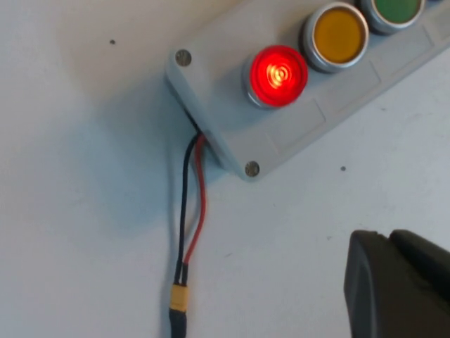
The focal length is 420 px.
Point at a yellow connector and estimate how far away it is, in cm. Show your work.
Position in the image: (180, 292)
Edge pixels: (178, 311), (180, 285)
Size in the image = √((180 - 178)² + (311 - 285)²) = 26 px
Actual size ≈ 1.5 cm
Depth = focal length · actual size / size in the image = 420 · 1.5 / 26 = 24.2 cm
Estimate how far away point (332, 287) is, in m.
0.281
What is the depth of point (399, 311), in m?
0.072
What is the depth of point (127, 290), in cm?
26.1
